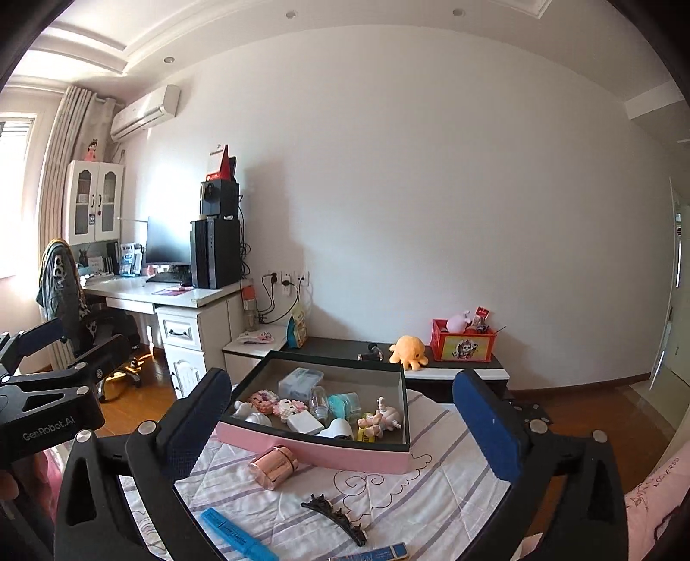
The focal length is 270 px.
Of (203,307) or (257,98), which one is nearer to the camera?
(203,307)

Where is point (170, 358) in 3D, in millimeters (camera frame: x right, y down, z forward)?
(-902, 334, 1179)

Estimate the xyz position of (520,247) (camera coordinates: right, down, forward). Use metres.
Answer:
(1.075, -0.284, 1.301)

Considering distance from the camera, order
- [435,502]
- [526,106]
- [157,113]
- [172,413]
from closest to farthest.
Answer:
[172,413]
[435,502]
[526,106]
[157,113]

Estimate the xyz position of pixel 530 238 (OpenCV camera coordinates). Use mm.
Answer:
(1150, -345, 1278)

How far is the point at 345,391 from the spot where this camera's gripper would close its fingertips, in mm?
404

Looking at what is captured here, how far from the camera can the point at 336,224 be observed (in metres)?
1.451

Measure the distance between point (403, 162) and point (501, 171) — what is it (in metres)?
0.612

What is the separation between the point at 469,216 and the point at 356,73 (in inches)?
45.25

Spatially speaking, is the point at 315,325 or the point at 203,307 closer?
the point at 203,307

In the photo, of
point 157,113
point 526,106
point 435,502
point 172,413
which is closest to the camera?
point 172,413

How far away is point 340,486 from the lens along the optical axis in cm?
27.8

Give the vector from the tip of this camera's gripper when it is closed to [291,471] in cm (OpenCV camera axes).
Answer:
(-6.4, 19.1, 15.6)

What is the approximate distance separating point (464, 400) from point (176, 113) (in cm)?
246.3

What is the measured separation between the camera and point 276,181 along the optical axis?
1.456 m

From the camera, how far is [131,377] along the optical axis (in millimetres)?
1474

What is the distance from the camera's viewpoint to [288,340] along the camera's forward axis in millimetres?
1416

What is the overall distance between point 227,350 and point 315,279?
2.078 ft

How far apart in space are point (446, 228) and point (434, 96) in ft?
2.802

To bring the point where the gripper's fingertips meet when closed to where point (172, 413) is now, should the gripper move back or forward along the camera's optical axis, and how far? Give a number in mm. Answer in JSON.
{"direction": "back", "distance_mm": 59}

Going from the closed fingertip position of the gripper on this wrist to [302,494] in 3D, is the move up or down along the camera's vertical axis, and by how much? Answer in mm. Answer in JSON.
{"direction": "down", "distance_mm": 212}

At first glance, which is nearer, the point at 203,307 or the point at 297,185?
the point at 203,307

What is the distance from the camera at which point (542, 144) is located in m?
1.130

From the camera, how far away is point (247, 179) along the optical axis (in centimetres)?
147.9

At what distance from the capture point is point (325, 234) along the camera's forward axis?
1471mm

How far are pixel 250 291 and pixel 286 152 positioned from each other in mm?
865

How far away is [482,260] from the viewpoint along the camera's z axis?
1.358 meters
